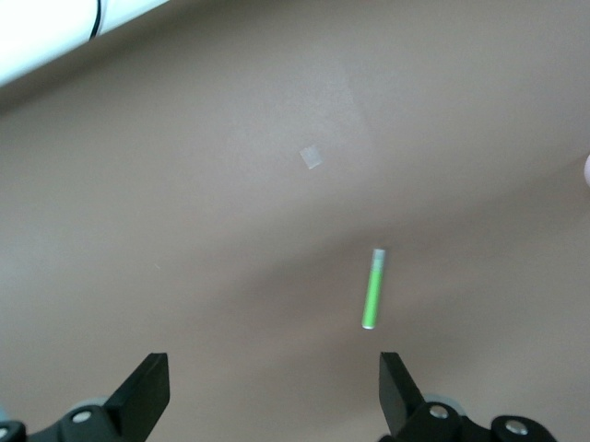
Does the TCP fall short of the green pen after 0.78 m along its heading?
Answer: No
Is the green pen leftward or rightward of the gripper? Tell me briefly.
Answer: Right, that's it.
